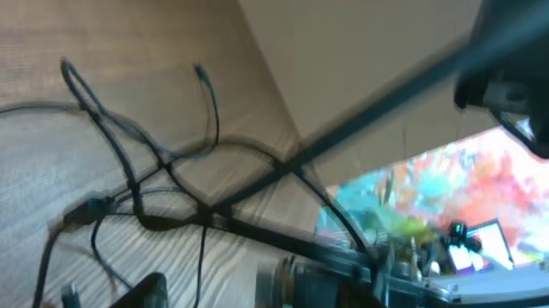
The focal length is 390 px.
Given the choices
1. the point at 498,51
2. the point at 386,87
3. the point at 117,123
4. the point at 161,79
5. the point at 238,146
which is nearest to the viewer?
the point at 498,51

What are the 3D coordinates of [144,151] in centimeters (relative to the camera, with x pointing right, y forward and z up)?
(-13.6, 39.7, 0.2)

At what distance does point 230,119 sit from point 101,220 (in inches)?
12.84

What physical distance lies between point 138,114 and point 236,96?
0.279 m

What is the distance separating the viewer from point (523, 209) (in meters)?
2.357

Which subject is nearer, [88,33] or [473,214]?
[88,33]

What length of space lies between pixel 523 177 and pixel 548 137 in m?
2.575

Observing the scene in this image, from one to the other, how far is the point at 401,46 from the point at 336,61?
0.138 m

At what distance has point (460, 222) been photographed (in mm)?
2416

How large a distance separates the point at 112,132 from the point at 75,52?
3.21 inches

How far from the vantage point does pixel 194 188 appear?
457mm

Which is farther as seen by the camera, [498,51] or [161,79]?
[161,79]

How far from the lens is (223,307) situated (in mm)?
429

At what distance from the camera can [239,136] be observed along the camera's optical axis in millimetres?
626

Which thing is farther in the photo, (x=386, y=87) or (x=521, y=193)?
(x=521, y=193)

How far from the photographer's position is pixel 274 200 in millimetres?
665

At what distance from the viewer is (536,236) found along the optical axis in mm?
2385

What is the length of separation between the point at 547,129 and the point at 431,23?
2.464 ft

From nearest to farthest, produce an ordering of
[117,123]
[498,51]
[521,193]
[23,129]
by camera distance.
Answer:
[498,51] < [23,129] < [117,123] < [521,193]

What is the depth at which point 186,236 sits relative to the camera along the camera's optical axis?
1.352 ft

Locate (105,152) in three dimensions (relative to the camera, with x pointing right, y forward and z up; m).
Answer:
(-0.155, 0.346, 0.001)

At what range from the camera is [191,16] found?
613 mm

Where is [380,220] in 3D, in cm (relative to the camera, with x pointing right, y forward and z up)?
(70.2, 260.2, -44.4)
